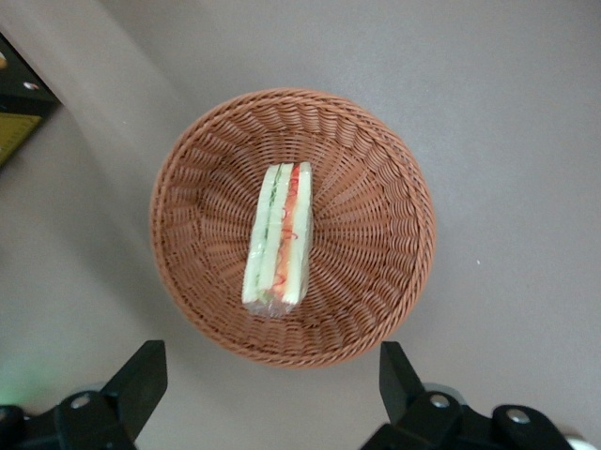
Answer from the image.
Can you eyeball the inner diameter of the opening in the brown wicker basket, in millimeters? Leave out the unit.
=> 274
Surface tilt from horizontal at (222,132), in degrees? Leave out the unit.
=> 60
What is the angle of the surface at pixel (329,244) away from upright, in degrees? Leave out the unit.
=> 87
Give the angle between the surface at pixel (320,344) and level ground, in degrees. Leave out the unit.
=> 59
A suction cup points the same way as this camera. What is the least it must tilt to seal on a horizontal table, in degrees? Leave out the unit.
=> 15
